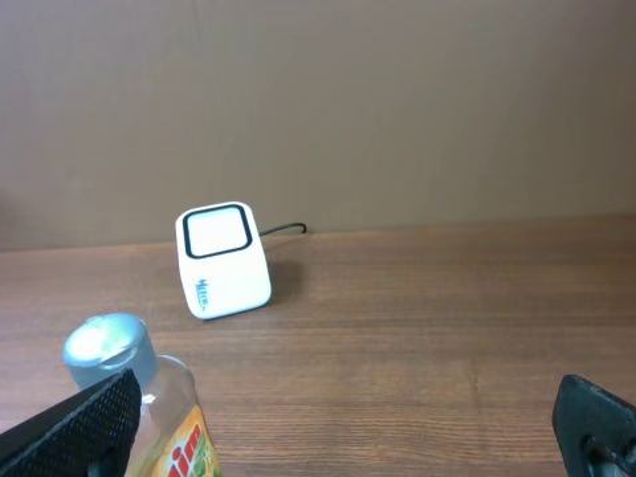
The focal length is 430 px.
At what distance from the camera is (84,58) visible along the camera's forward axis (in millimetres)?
574

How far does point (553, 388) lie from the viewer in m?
0.32

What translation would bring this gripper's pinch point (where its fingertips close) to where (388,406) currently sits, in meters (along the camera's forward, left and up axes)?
(0.236, -0.049, -0.095)

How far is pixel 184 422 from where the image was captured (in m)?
0.20

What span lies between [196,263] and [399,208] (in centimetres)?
29.1

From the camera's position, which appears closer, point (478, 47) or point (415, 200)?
point (478, 47)

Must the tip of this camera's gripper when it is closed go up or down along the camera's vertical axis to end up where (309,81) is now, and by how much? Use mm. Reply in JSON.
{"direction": "up", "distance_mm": 233}

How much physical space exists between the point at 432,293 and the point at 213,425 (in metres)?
0.25

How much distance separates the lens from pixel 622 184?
54.3cm

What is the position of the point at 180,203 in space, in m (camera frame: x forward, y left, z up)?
(0.651, 0.201, 0.052)

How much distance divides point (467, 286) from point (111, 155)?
0.52 meters

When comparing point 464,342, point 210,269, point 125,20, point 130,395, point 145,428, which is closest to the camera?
point 130,395

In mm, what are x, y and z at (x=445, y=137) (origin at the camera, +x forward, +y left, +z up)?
(550, -167, 132)

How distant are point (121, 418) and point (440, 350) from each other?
33.0 cm

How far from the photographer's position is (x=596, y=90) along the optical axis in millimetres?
497

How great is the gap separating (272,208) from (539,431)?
446 mm

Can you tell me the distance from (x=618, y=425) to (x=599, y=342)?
35.3cm

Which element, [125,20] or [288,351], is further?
[125,20]

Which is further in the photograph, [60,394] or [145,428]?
[60,394]

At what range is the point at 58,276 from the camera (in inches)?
24.23

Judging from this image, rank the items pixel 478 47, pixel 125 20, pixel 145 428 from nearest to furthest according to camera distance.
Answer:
pixel 145 428
pixel 478 47
pixel 125 20

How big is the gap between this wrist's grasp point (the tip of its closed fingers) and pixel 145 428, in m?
0.13

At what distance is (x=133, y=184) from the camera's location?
648 millimetres

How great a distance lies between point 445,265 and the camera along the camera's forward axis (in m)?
0.51

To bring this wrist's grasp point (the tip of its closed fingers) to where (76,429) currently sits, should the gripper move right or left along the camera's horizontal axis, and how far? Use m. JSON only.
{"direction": "left", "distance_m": 0.048}

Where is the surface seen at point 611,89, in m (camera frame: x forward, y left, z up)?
(0.493, -0.356, 0.181)

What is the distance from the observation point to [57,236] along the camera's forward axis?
70.9 cm
